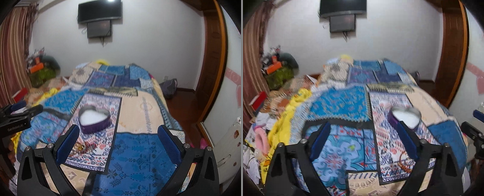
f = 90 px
(1) How far does the camera sit from point (137, 154)?
Solution: 17.7 centimeters.
(2) Relative to the purple heart-shaped box near (94, 119), how far back does point (53, 64) sit?
Solution: 110.5 centimeters.
(3) depth from camera for the bed near (135, 150)
Solution: 18.9 centimeters.
